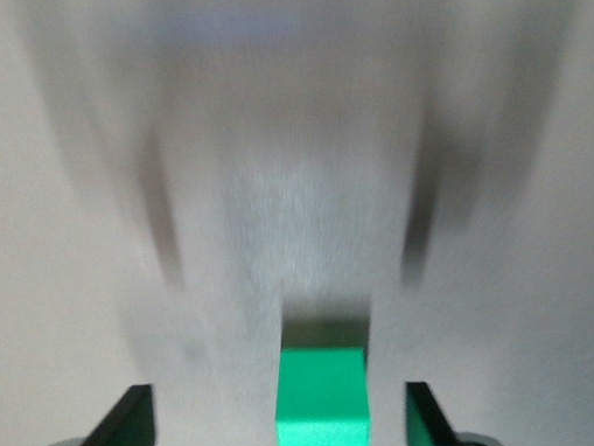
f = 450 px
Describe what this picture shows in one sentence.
A green block sits on a shiny grey metallic-looking surface between two dark gripper fingers at the bottom of the view.

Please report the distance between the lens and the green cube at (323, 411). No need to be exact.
17 cm

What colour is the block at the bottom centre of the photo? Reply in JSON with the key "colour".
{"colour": "green"}

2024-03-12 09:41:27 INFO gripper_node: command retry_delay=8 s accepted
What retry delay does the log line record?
The log line records a retry delay of 8 s.

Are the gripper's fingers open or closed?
Open

